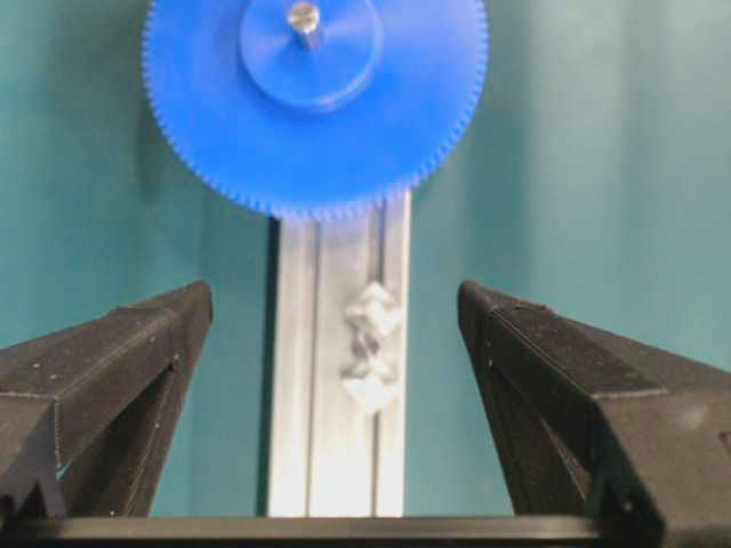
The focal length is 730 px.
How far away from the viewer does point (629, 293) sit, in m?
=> 0.344 meters
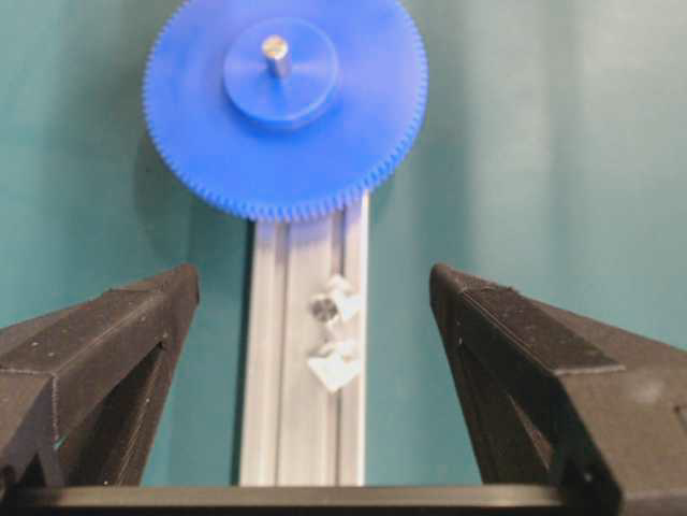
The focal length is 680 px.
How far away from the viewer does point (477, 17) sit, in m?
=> 0.433 meters
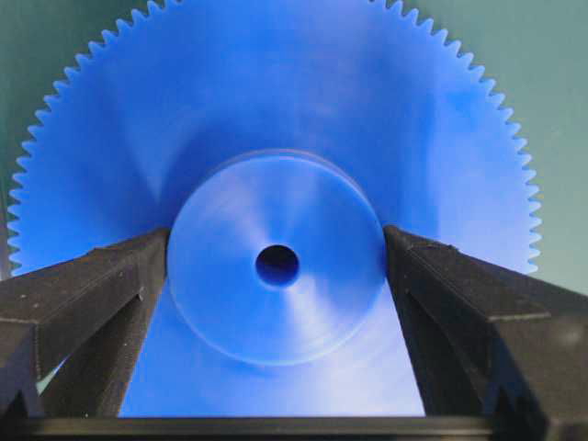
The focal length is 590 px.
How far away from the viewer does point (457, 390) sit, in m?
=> 0.126 meters
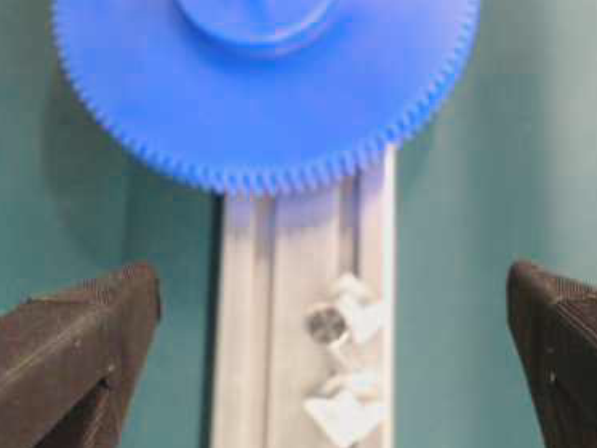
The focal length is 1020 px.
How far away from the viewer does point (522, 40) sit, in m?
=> 0.402 meters
